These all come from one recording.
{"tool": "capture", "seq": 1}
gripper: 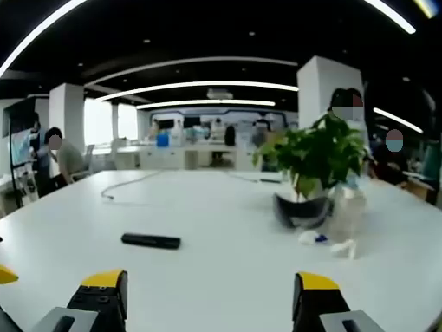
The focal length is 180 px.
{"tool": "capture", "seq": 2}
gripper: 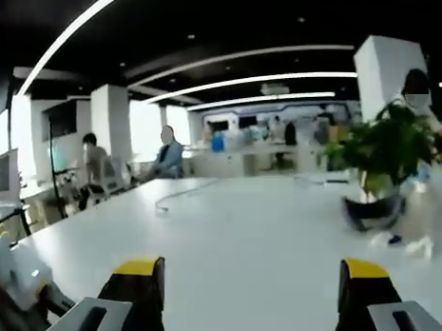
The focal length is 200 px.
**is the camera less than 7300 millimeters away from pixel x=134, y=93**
yep

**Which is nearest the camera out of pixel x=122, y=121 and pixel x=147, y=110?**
The nearer one is pixel x=122, y=121.

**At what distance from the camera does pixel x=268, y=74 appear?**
Approximately 3931 millimeters.

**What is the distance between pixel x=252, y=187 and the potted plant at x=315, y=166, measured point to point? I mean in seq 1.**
Around 406 millimeters.

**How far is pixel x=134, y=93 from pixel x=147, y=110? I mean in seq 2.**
Somewhere around 565 millimeters.

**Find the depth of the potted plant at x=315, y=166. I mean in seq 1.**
Close to 466 millimeters.

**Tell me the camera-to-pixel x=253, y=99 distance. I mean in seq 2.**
It's 4293 millimeters away.

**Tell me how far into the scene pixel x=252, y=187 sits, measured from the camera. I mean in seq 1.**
About 839 millimeters from the camera.

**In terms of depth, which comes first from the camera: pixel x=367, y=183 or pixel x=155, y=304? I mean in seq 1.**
Pixel x=155, y=304 is closer.

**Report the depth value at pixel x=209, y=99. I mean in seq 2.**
The camera is 4586 millimeters from pixel x=209, y=99.

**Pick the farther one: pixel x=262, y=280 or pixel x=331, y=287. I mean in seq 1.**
Probably pixel x=262, y=280.

